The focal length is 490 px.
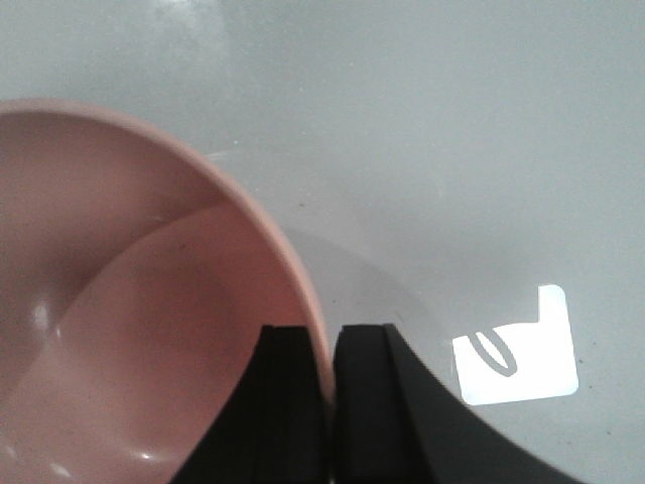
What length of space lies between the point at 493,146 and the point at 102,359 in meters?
0.151

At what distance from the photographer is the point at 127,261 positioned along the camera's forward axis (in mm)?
161

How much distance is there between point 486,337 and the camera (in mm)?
181

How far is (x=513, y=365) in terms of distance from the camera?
0.180 meters

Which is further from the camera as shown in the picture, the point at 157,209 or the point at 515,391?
the point at 515,391

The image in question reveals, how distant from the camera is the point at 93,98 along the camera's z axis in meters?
0.191

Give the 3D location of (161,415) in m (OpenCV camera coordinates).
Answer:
(-0.051, 0.060, 0.162)

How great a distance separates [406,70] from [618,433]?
0.488ft

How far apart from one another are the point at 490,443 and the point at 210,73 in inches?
6.19

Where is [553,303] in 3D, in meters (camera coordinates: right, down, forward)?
(0.083, 0.026, 0.177)

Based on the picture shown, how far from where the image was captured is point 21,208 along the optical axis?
5.55 inches

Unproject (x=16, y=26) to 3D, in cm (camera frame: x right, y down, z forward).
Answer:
(-12.0, -8.0, 19.7)

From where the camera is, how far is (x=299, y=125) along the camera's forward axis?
18.1 centimetres

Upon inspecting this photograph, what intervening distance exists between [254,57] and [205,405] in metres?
0.122

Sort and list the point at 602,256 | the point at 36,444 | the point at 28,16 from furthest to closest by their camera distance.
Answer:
the point at 28,16, the point at 602,256, the point at 36,444

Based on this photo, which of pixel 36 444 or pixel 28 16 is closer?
pixel 36 444

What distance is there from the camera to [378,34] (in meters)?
0.180

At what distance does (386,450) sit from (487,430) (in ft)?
0.050

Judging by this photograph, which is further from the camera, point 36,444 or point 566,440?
point 566,440

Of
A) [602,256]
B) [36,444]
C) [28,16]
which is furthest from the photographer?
[28,16]

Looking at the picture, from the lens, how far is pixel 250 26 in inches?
7.21

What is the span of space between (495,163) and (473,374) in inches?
3.02

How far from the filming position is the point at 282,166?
183mm
